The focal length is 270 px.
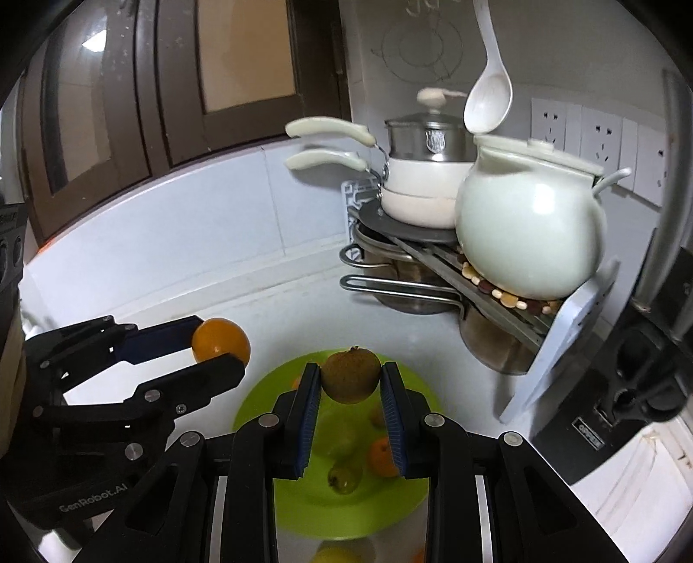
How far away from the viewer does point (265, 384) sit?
29.2 centimetres

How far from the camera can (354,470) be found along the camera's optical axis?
0.669 feet

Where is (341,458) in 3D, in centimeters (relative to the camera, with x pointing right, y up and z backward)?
(-0.9, -14.7, -21.4)

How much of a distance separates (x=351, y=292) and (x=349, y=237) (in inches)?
4.06

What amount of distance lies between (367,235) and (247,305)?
24.3 centimetres

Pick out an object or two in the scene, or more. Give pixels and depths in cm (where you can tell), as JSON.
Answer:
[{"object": "yellow fruit", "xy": [336, 554]}, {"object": "brown kiwi", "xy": [350, 375], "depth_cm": 11.0}]

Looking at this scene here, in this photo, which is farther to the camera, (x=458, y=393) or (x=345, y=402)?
(x=458, y=393)

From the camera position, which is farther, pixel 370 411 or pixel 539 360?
pixel 370 411

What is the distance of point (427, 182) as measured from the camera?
0.291 metres

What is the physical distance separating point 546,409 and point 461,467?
0.940 feet

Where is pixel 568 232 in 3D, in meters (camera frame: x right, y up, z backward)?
(0.155, 0.047, -0.139)

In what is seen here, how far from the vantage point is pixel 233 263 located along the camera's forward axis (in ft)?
1.494

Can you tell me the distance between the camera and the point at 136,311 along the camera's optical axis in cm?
39.8

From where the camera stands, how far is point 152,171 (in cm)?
34.9

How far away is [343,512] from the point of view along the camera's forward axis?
17.8 cm

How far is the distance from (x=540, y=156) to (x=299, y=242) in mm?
422

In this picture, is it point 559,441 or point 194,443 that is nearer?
point 194,443

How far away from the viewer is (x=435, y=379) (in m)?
0.302
